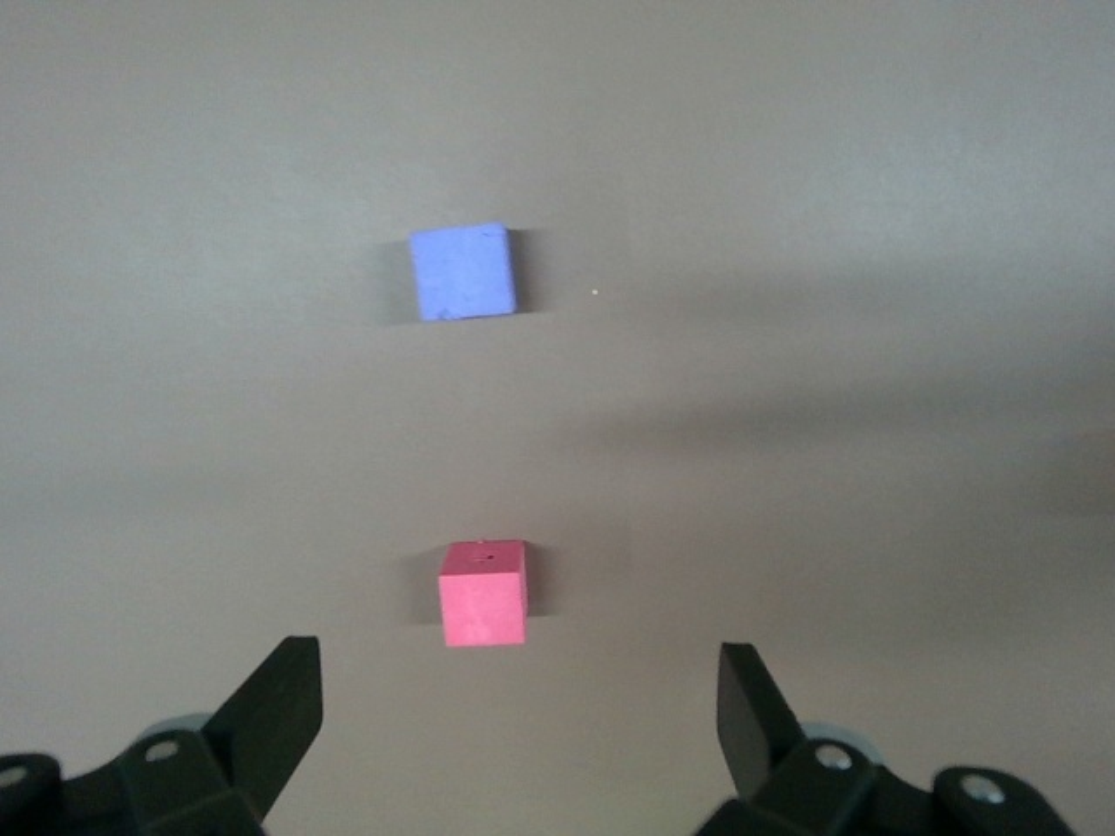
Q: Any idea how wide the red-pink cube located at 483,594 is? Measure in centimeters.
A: Approx. 6.6 centimetres.
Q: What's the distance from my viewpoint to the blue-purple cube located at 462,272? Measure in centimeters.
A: Approx. 44.5 centimetres.
